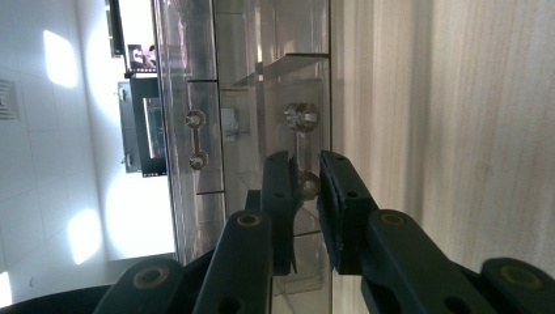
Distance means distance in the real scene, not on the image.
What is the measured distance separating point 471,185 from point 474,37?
0.046 meters

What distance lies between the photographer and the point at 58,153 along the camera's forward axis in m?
2.979

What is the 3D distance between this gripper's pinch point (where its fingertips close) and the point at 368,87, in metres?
0.063

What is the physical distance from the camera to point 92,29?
10.632 feet

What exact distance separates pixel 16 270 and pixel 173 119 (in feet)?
10.926

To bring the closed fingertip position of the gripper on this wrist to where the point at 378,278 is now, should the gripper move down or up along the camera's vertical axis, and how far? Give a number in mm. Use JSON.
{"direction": "down", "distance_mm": 20}

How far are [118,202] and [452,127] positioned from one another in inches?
159.06

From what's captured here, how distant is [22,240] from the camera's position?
2.528m

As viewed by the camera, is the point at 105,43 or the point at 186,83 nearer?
the point at 186,83

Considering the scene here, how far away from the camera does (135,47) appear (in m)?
1.531

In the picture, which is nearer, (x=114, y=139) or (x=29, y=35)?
(x=29, y=35)

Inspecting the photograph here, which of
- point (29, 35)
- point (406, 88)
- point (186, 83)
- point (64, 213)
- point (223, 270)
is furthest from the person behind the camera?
point (64, 213)

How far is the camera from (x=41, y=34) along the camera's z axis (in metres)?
2.826

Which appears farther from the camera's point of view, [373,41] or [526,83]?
[373,41]

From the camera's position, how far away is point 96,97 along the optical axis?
334.3 cm

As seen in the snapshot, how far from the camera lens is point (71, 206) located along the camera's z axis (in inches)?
123.13

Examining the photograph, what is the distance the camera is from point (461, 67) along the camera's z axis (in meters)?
0.091

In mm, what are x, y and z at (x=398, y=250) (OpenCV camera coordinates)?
(25, 19, 59)

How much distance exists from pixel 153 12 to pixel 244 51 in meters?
0.055

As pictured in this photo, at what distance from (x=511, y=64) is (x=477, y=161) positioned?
0.029m

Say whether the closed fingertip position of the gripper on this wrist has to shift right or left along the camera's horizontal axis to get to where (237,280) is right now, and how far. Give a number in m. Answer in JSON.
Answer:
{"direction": "left", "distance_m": 0.017}

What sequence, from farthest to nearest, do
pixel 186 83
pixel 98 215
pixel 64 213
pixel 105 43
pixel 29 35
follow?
pixel 98 215
pixel 105 43
pixel 64 213
pixel 29 35
pixel 186 83

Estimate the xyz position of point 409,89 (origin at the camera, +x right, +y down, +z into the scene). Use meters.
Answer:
(0.053, -0.027, 0.115)

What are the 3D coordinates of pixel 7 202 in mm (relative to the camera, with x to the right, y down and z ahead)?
(-2294, 381, 2393)

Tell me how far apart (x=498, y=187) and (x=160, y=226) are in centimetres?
401.8

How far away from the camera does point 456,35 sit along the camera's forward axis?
9.2 centimetres

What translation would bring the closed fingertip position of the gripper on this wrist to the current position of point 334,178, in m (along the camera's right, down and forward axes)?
(0.007, -0.001, -0.029)
